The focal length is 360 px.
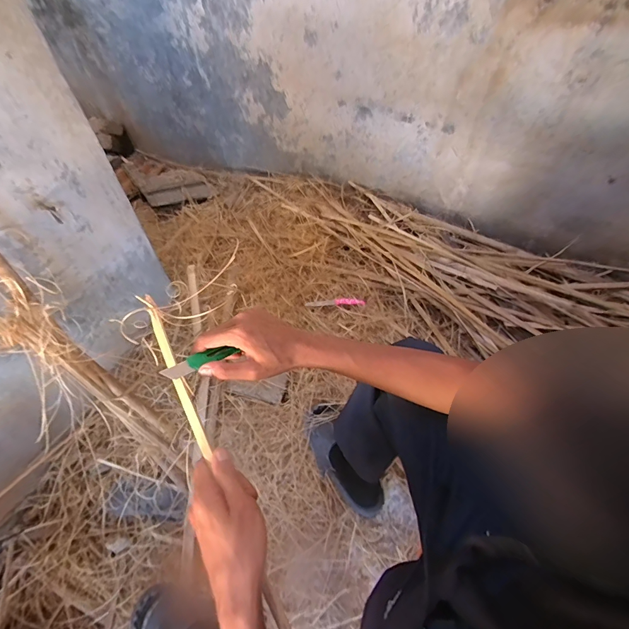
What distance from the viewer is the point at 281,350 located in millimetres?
452

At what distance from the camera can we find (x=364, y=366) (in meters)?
0.455

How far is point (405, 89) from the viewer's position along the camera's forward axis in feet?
3.588

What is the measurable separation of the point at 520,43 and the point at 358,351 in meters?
1.060

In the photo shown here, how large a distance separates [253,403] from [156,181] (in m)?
1.117

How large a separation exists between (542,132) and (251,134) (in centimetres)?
101.2

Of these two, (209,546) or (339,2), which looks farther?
(339,2)

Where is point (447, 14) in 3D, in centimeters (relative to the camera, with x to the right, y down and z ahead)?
(34.2, -77.2, 93.3)

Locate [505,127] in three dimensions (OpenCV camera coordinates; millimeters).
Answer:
(585, -573, 1112)

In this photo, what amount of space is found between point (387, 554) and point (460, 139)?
46.29 inches

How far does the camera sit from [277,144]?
1.392 m

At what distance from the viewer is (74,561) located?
816 millimetres

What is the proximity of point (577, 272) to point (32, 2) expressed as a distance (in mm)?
2157

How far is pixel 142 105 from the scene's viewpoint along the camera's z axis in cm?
149.8

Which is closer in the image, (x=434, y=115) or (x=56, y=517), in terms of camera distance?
(x=56, y=517)

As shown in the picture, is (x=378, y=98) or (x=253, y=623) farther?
(x=378, y=98)

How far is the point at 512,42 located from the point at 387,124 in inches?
14.81

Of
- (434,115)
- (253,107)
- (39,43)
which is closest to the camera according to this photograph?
(39,43)

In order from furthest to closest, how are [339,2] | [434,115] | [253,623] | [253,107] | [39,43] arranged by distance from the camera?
1. [253,107]
2. [434,115]
3. [339,2]
4. [39,43]
5. [253,623]

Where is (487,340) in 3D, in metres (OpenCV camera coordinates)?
(0.509, 0.076, 1.063)

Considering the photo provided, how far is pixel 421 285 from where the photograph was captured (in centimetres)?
113.5

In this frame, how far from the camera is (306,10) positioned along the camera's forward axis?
3.403 feet

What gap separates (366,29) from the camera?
40.12 inches
